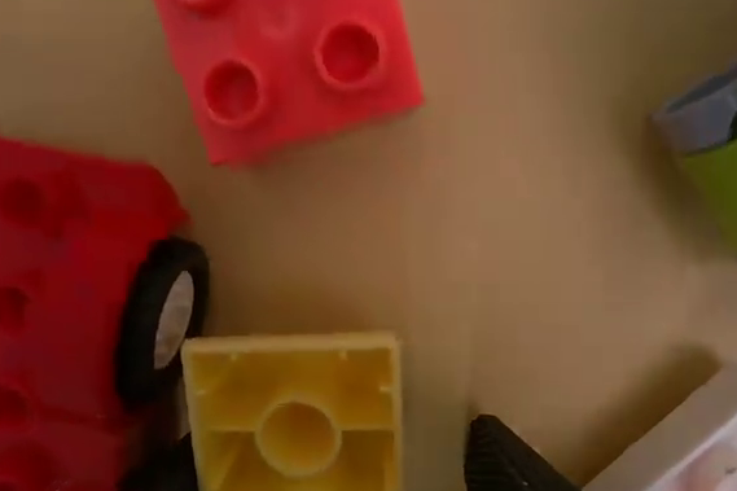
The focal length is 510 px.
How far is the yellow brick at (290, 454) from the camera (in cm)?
7.2
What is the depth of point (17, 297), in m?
0.078
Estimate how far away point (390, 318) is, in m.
0.097
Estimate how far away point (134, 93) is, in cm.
9.3
